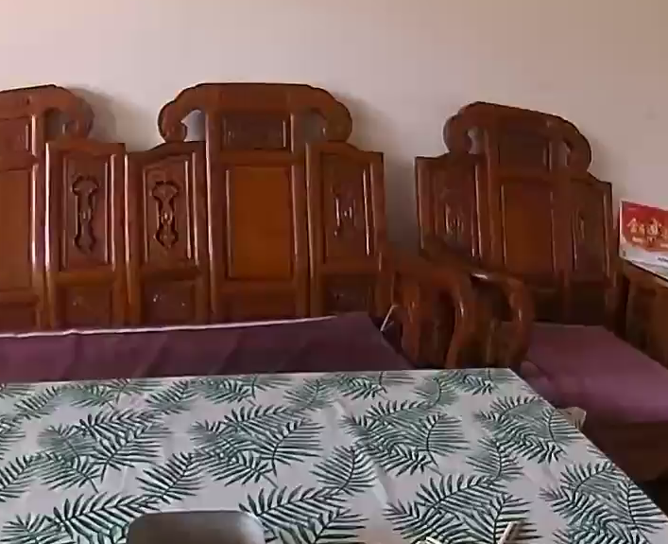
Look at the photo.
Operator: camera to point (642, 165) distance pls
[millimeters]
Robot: Roughly 1845 mm.
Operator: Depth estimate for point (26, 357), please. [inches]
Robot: Roughly 47.5 in.
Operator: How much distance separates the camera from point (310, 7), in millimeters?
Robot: Roughly 1554 mm.
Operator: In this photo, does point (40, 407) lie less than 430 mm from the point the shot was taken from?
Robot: No.
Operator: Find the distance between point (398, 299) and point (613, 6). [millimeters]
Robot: Roughly 1363 mm.
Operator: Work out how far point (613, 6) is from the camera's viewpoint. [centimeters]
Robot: Roughly 173.1 cm.
